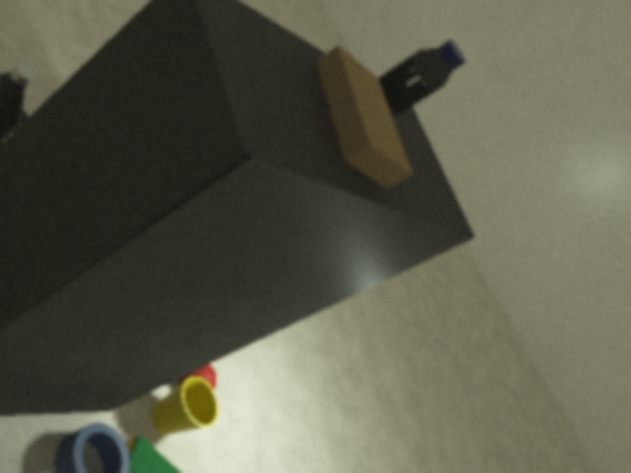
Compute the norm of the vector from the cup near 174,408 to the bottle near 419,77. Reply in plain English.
69 cm or so.
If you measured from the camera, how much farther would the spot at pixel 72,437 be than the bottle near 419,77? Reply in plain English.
Roughly 25 cm farther from the camera.
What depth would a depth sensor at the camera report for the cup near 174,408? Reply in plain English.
113 cm or so.
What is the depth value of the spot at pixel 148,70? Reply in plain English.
It's roughly 55 cm from the lens.
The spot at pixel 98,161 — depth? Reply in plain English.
The depth is 57 cm.
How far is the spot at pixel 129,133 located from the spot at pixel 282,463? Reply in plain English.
Estimated: 102 cm.
